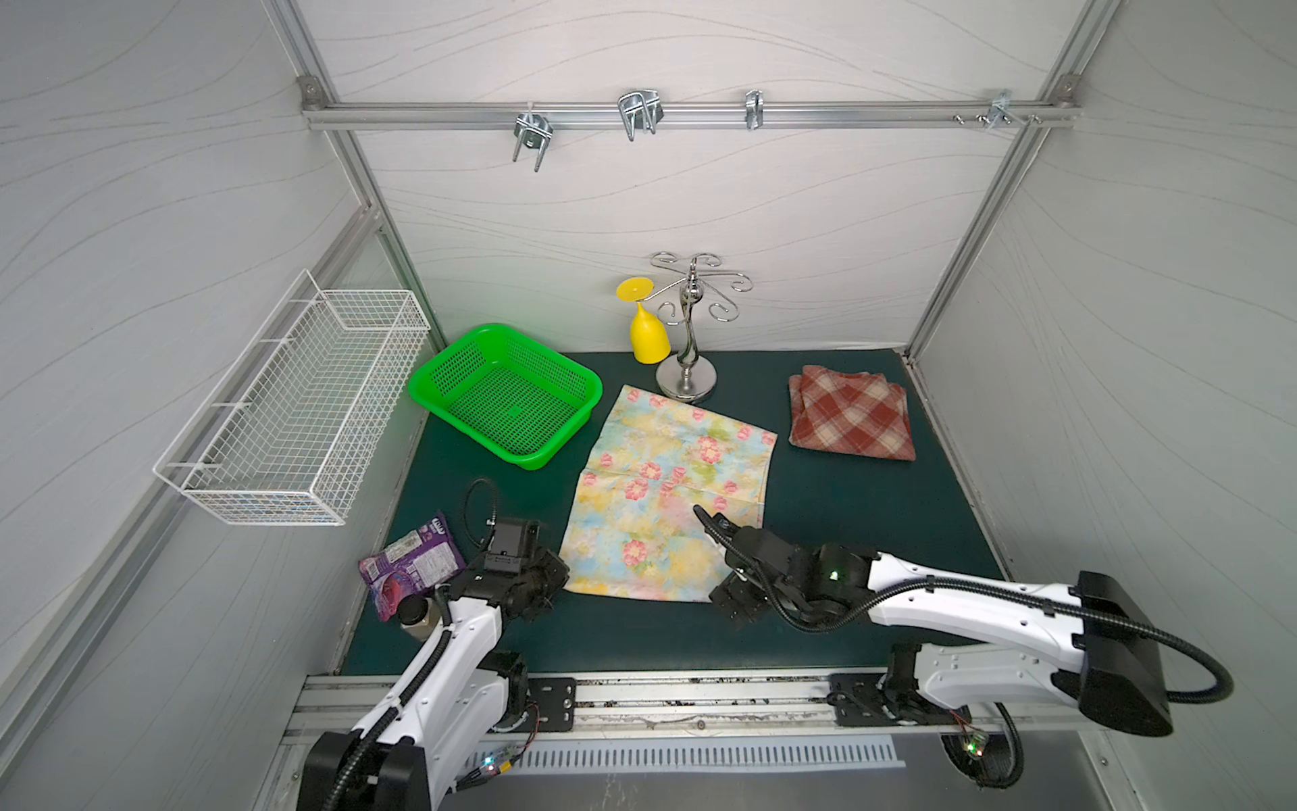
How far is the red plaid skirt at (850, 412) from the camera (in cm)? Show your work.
Physical span ≈ 26.2 cm
Opposite edges: (789, 404), (911, 420)
Span in the image = √((911 − 789)² + (420 − 404)²) = 123 px
Focal length ≈ 490 px
Distance = focal length × physical span ÷ span in the image = 490 × 26.2 ÷ 123 = 104.4 cm
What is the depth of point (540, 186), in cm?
94.0
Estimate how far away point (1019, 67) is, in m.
0.806
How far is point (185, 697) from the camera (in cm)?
56.0
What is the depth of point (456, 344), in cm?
115.2
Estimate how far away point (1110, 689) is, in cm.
41.3
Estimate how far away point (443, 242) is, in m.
1.021
